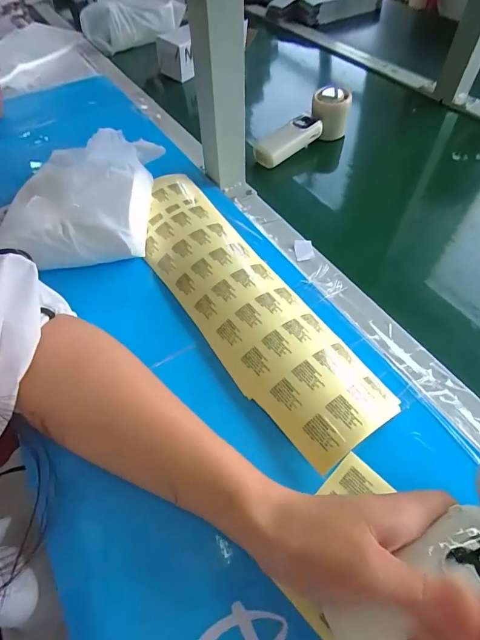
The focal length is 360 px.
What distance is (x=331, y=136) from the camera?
549 millimetres

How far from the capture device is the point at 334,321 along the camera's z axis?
338 mm

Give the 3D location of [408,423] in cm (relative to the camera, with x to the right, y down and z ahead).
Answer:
(13.1, 8.0, 27.9)

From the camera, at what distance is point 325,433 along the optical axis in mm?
254

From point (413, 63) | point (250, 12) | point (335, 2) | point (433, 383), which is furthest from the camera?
point (413, 63)

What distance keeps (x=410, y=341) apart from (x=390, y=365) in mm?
42

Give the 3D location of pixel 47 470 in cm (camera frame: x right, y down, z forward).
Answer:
(-13.6, 10.7, 25.5)

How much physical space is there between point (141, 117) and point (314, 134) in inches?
11.56

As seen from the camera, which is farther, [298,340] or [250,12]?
[250,12]

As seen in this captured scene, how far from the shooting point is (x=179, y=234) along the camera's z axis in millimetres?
386

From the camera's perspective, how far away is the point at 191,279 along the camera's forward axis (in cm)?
35.0

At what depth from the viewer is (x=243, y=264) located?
35.1 centimetres

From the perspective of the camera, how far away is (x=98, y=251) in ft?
1.20

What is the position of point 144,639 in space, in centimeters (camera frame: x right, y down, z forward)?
(-5.7, 19.0, 21.4)

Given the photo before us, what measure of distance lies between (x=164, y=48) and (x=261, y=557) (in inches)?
34.05

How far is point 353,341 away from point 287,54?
1.25m

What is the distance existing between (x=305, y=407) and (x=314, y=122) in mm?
438

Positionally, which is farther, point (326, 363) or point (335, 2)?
point (335, 2)

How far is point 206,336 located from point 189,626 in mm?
199

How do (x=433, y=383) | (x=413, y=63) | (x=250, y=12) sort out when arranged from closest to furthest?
(x=433, y=383)
(x=250, y=12)
(x=413, y=63)

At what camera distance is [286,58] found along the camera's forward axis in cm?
121.1

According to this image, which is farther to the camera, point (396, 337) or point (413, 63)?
point (413, 63)

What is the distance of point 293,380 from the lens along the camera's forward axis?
0.28 metres
